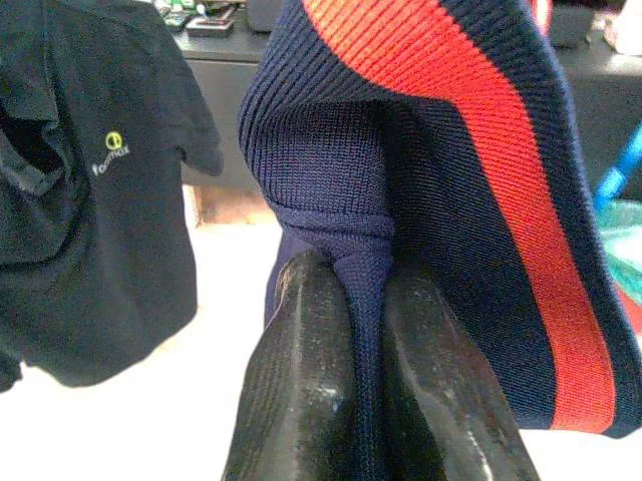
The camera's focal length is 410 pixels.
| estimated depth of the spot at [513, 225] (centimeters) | 7.2 |
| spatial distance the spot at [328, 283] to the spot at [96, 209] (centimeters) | 55.2 |
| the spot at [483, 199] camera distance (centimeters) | 7.3 |
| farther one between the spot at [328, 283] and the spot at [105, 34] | spot at [105, 34] |
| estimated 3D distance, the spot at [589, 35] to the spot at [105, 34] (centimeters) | 103.3 |
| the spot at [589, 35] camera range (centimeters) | 95.4 |
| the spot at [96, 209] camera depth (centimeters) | 53.2 |
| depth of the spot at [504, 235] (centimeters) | 7.5 |
